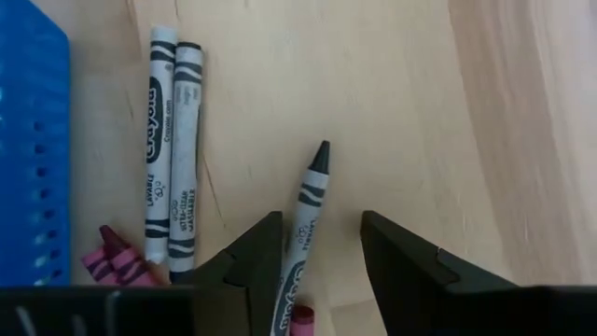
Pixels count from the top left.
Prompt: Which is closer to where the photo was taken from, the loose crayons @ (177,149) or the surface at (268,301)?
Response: Pretty sure it's the surface at (268,301).

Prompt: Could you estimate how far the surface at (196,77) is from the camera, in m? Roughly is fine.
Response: About 0.10 metres.

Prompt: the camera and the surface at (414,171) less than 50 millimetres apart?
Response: No.

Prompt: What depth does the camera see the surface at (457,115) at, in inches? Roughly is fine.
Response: The surface at (457,115) sits about 4 inches away.

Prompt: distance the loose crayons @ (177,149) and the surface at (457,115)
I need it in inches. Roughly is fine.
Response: I get 4 inches.

